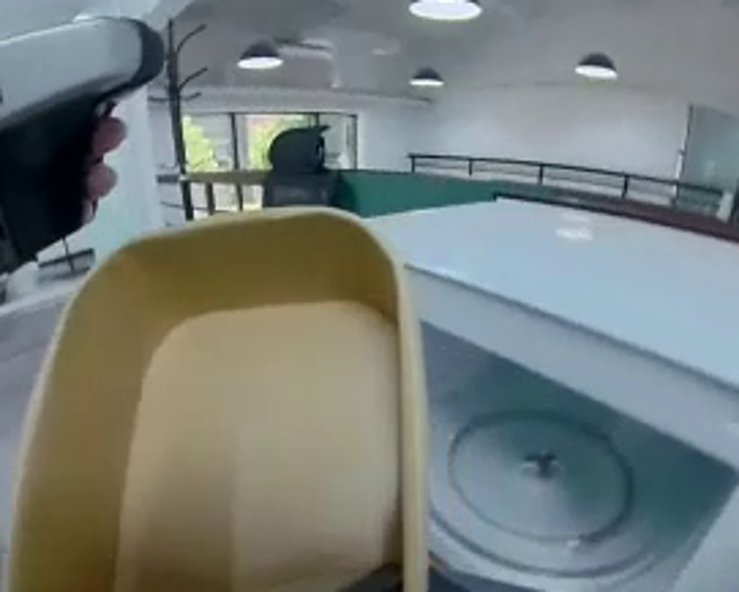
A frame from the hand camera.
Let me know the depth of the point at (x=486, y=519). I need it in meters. Approx. 0.289 m.
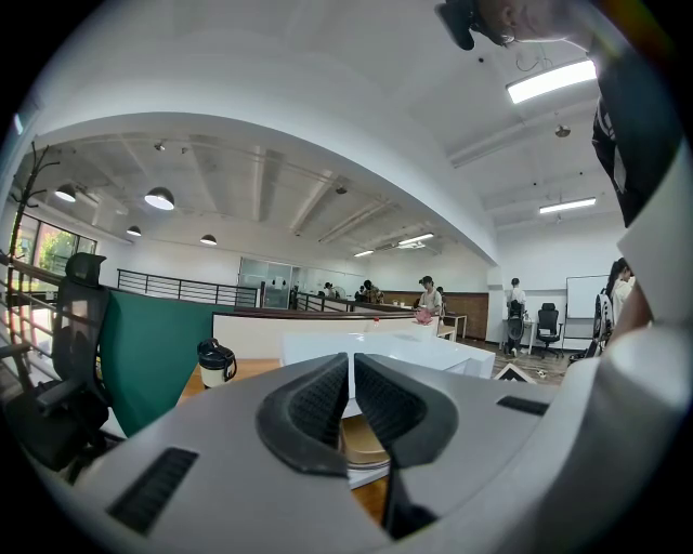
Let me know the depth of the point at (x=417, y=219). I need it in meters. Approx. 4.199 m.
